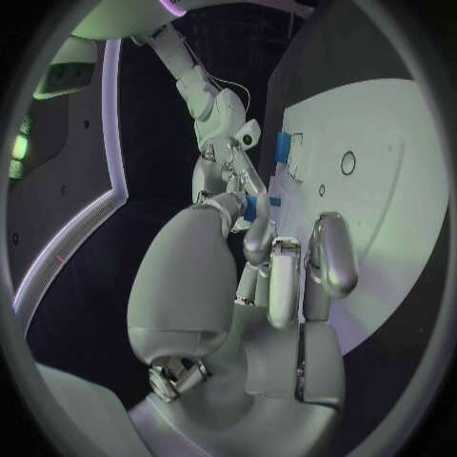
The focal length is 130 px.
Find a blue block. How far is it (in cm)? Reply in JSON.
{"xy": [283, 142], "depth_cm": 25.0}
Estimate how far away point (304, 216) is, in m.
0.195
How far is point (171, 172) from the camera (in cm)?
104.2
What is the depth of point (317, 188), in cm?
15.7
